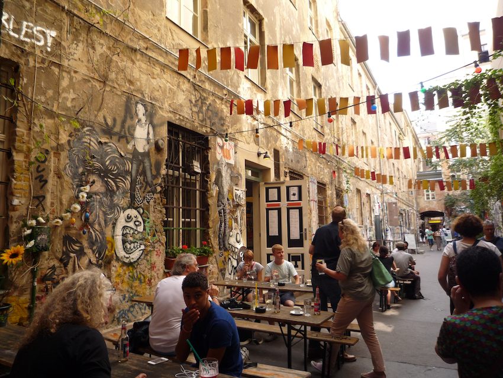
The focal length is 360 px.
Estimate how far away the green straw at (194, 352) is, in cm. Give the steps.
Opposite edges: (186, 339), (200, 362)
True size across the line of sight ≈ 18.8 cm
Size in pixels = √((200 − 186)² + (362 − 339)²) = 27 px
Depth = focal length × true size / size in pixels = 360 × 18.8 / 27 = 250.7 cm
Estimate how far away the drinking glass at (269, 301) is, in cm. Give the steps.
Opposite edges: (268, 292), (268, 311)
True size across the line of sight ≈ 26.0 cm
Size in pixels = 311 − 292 = 19 px
Depth = focal length × true size / size in pixels = 360 × 26.0 / 19 = 492.6 cm
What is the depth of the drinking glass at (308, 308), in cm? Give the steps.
Opposite edges: (307, 298), (308, 316)
True size across the line of sight ≈ 21.6 cm
Size in pixels = √((308 − 307)² + (316 − 298)²) = 18 px
Depth = focal length × true size / size in pixels = 360 × 21.6 / 18 = 432.0 cm
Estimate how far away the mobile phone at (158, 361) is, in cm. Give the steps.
Opposite edges: (148, 363), (167, 358)
True size across the line of sight ≈ 15.1 cm
Size in pixels = √((167 − 148)² + (363 − 358)²) = 20 px
Depth = focal length × true size / size in pixels = 360 × 15.1 / 20 = 271.8 cm
